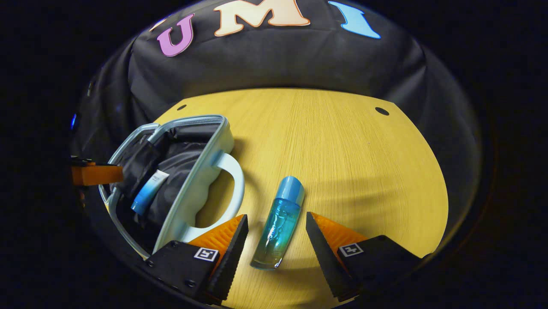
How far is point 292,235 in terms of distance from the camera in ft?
0.511

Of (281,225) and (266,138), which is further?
(266,138)

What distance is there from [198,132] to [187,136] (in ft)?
0.157

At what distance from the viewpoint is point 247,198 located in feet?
0.666

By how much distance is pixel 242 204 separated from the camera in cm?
19.7

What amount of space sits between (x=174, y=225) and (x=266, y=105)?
415 mm

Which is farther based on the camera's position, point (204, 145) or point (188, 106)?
point (188, 106)

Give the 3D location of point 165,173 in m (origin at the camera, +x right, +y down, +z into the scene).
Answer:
(-0.253, 0.041, 0.248)

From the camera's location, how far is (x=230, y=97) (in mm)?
502

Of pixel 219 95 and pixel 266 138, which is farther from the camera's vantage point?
pixel 219 95

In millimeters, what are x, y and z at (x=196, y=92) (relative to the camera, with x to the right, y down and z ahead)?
(-407, -390, 562)

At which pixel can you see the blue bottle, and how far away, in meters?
(278, 223), 0.142 meters

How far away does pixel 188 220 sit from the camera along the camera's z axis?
0.148m

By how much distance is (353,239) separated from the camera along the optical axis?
75mm

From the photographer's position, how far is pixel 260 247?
12.7cm

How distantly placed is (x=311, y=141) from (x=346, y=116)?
16.2cm

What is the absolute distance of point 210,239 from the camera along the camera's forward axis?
0.083 meters

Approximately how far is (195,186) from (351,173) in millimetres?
250
